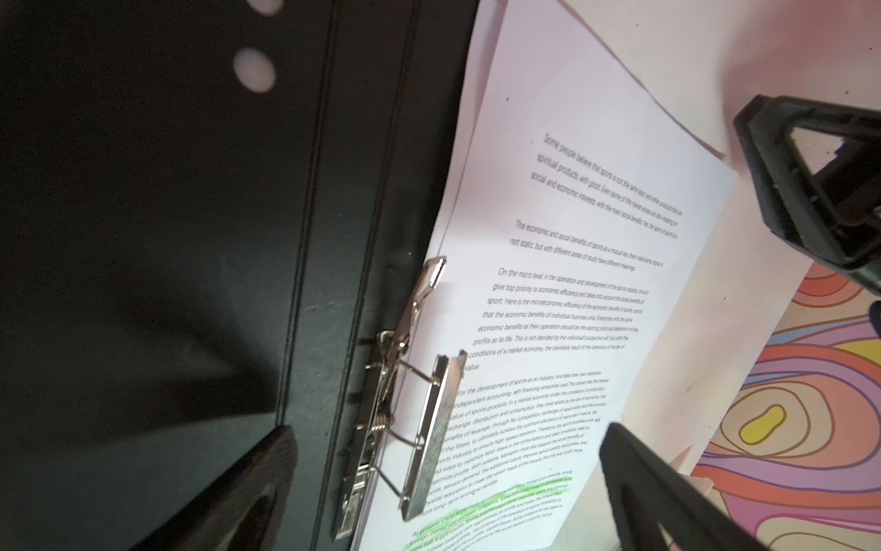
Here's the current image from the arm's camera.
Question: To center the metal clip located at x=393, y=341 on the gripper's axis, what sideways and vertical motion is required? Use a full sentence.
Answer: The end effector points straight at the metal clip located at x=393, y=341 after shifting 17 mm to the left and 18 mm up.

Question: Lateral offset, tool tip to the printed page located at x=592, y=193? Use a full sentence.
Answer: In the left-right direction, the printed page located at x=592, y=193 is displaced from the claw by 71 mm to the right.

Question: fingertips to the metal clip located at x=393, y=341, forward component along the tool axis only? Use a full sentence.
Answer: The gripper's remaining advance to be level with the metal clip located at x=393, y=341 is 26 mm.

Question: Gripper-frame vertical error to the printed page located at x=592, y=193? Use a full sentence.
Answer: For the arm to point straight at the printed page located at x=592, y=193, its up/down shift in the end effector's frame is 53 mm up.

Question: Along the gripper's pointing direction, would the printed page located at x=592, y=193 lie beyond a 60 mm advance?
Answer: yes

